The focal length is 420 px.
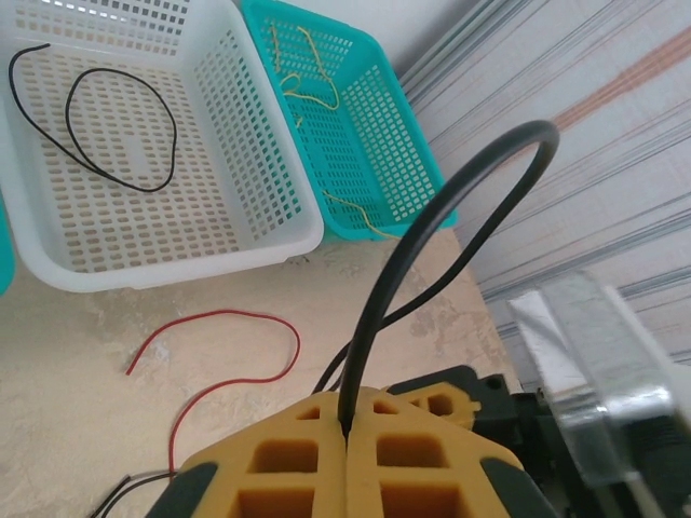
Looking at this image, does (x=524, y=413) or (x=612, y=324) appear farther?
(x=524, y=413)

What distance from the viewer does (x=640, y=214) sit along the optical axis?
0.644 metres

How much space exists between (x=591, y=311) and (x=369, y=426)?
70mm

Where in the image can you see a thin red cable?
[217, 312]

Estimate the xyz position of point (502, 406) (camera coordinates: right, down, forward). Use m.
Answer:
(0.062, 0.058, 0.161)

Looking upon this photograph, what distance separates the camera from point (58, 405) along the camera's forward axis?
33.6 cm

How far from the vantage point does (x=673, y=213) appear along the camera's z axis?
2.020 ft

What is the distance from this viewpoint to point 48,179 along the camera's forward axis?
391 mm

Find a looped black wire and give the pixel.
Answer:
(173, 135)

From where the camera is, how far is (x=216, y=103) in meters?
0.520

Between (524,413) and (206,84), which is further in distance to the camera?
(206,84)

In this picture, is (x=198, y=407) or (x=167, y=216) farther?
(x=167, y=216)

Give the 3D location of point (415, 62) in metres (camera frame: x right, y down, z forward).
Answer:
(0.158, -0.414, 0.893)

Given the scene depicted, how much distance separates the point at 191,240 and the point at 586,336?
0.420 m

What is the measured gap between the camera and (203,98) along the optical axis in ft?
1.741

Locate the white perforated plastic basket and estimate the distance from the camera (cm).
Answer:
(259,183), 48.6 cm

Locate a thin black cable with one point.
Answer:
(391,270)

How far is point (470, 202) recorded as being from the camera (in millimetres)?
849

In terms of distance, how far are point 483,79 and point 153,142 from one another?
61.9cm

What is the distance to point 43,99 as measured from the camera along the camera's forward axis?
1.372 feet

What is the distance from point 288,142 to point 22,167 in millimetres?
249
